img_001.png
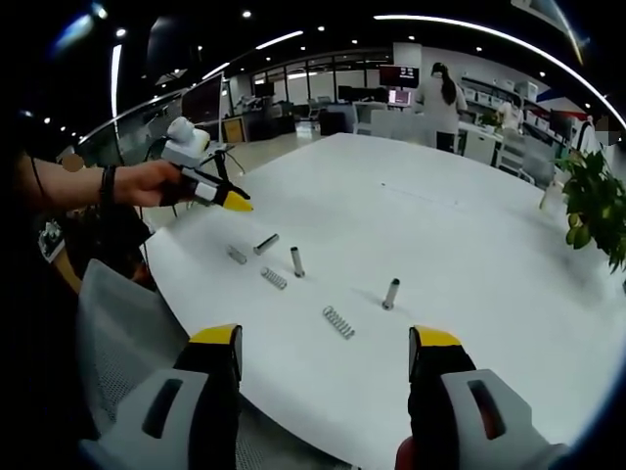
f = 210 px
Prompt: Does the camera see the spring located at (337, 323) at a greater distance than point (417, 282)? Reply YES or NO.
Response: NO

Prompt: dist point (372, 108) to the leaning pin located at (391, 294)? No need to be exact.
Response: Somewhere around 2497 millimeters.

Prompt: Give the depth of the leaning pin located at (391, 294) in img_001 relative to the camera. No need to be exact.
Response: I'd say 257 millimeters.

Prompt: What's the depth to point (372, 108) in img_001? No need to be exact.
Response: Somewhere near 2067 millimeters.

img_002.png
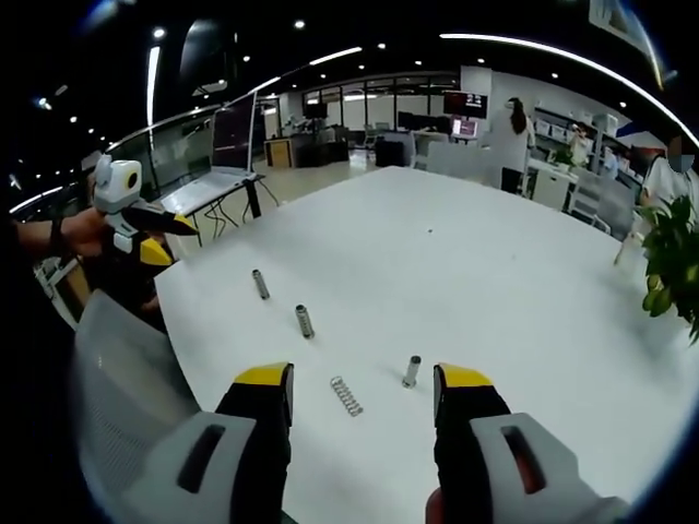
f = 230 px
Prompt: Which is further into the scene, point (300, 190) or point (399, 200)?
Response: Point (300, 190), it's more distant.

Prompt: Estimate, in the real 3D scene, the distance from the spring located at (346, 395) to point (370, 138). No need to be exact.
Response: They're about 5625 millimeters apart.

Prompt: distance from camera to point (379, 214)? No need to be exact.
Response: The depth is 648 millimeters.

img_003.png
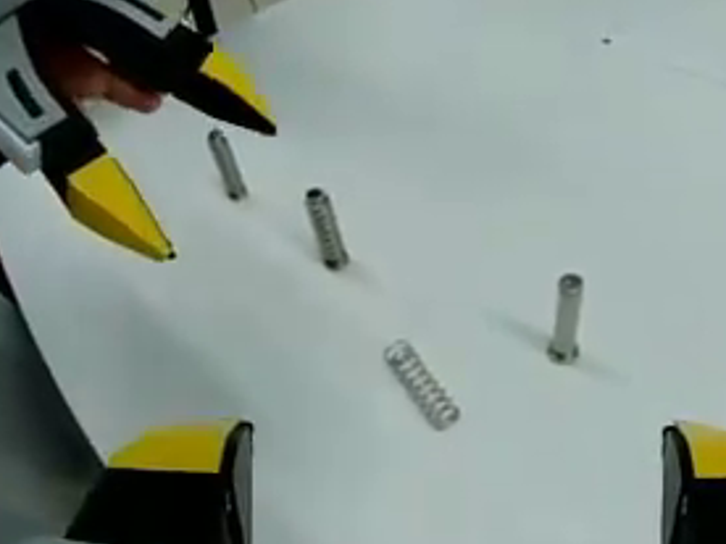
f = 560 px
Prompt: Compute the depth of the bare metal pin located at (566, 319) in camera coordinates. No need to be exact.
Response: It's roughly 256 millimeters from the lens.

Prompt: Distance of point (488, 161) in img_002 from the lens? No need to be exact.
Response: About 1084 millimeters from the camera.

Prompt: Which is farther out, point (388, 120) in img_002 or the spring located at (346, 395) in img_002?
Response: It would be point (388, 120) in img_002.

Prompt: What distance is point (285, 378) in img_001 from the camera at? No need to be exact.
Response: 211 millimeters from the camera.

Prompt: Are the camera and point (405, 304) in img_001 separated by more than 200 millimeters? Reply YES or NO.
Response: YES

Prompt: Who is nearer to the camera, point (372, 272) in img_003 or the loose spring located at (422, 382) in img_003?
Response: the loose spring located at (422, 382) in img_003

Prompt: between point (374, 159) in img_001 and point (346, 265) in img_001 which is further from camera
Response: The farther one is point (374, 159) in img_001.

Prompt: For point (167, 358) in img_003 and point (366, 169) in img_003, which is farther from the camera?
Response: That's point (366, 169) in img_003.

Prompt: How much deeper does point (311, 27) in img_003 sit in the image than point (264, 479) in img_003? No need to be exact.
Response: The gap is 404 millimeters.

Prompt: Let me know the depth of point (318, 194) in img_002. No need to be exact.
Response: Roughly 822 millimeters.

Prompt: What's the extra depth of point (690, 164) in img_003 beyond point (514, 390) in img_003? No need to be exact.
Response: Point (690, 164) in img_003 is 85 millimeters farther back.

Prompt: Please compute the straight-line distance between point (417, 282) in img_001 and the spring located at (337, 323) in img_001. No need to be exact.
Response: 147 millimeters or so.

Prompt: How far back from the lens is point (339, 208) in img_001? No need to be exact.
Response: I'd say 489 millimeters.

